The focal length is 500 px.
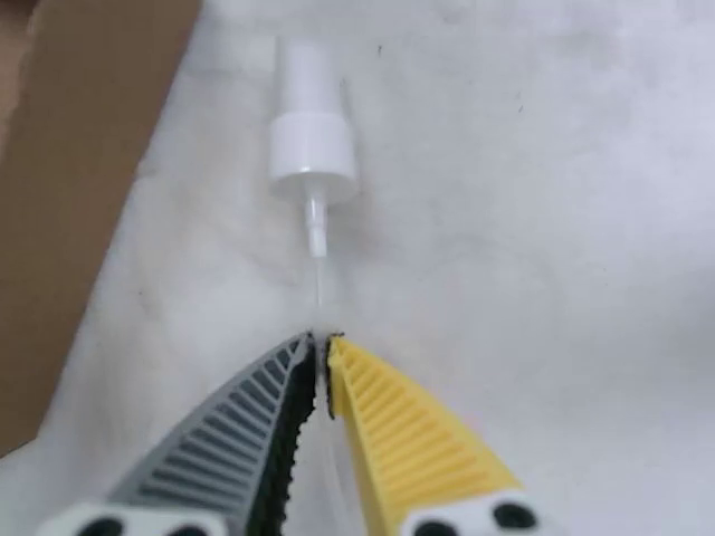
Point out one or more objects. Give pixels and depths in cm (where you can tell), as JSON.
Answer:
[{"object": "cardboard box", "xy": [78, 168]}, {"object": "white table", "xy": [537, 168], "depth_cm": 14.3}]

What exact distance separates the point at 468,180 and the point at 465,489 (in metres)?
0.09

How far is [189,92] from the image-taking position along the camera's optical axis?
159 mm

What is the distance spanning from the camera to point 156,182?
16.3cm

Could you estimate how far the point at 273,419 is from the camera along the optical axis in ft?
0.32

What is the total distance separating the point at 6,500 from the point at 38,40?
0.557 ft

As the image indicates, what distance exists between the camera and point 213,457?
89 millimetres

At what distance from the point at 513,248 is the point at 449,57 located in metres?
0.06

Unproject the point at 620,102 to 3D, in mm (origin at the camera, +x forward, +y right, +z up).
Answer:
(138, 71, 46)

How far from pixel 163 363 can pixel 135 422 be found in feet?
0.07

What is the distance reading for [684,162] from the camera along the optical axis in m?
0.14

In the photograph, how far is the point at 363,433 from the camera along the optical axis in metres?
0.10

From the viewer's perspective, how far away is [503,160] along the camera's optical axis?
0.14m

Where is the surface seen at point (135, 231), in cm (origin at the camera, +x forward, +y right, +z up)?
(16.5, -7.3, 1.2)

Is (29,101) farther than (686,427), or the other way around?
(686,427)

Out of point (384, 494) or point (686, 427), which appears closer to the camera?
point (384, 494)

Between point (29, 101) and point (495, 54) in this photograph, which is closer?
point (29, 101)

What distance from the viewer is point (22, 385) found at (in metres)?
0.15
